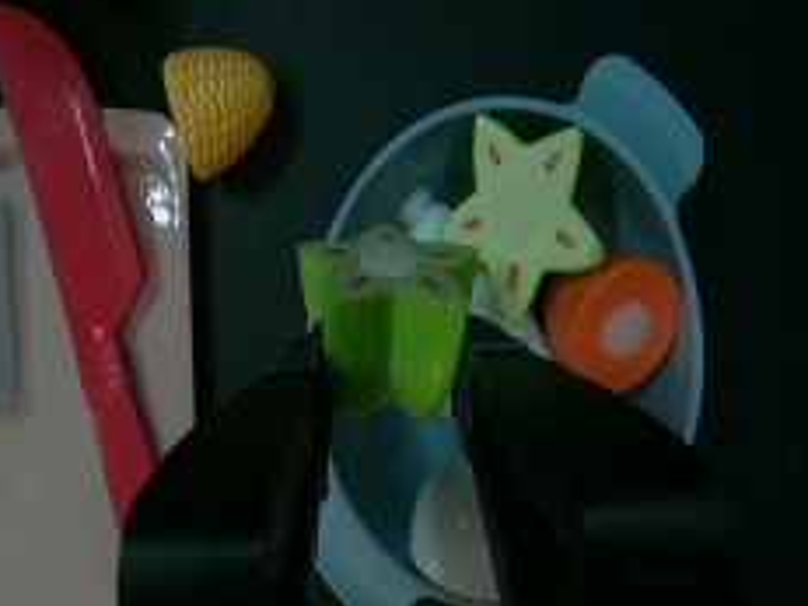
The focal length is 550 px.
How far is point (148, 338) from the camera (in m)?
0.233
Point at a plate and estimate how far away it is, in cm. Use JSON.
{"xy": [12, 527], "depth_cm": 24.9}
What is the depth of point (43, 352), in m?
0.242
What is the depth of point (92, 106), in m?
0.224
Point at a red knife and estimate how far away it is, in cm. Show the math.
Location: (57, 124)
Opposite edges: (55, 264), (132, 242)
Size in pixels = √((132 − 55)² + (264 − 242)²) = 80 px
Physical size ≈ 3.5 cm
Depth = focal length × physical size ÷ size in pixels = 550 × 3.5 ÷ 80 = 24.1 cm
